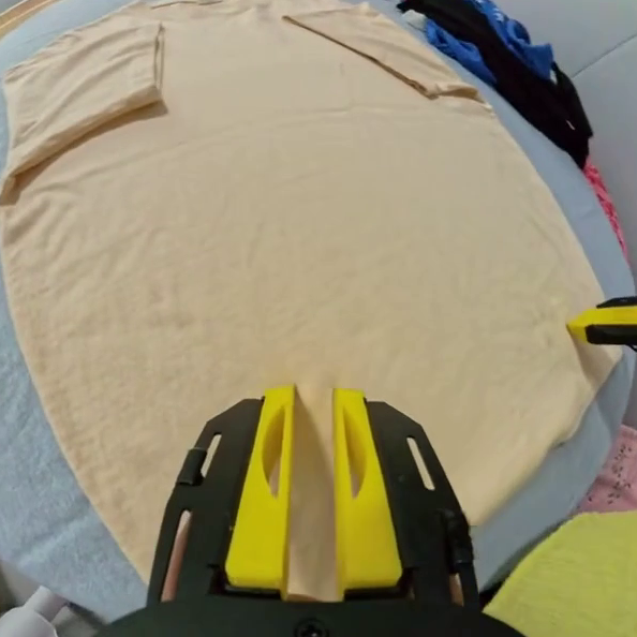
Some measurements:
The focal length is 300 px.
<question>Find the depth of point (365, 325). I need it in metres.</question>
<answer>0.23</answer>
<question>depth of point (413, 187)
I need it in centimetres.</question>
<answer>29</answer>
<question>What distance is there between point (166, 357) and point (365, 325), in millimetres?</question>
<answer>144</answer>
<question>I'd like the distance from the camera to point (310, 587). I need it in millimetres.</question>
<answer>160</answer>
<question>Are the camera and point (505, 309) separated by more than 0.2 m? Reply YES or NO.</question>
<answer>YES</answer>
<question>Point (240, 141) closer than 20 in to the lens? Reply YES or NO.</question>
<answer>YES</answer>
